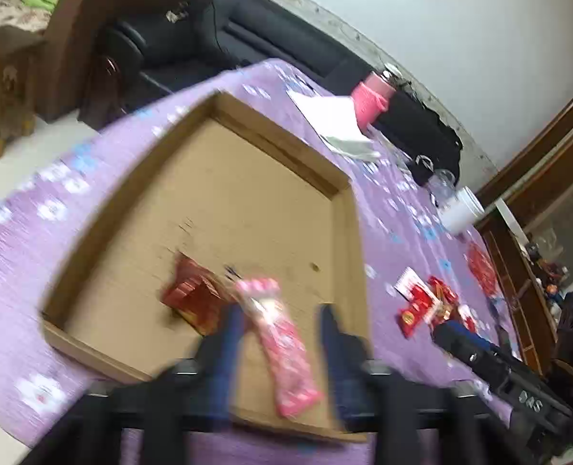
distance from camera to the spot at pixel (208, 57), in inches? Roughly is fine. Its depth is about 52 inches.
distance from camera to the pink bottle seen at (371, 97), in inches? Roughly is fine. Its depth is about 24 inches.
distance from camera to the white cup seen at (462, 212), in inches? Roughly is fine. Its depth is about 25 inches.
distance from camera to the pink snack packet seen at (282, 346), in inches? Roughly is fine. Its depth is about 7 inches.
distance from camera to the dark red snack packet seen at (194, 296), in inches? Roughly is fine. Its depth is about 6 inches.
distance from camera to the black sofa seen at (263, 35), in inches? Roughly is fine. Its depth is about 52 inches.
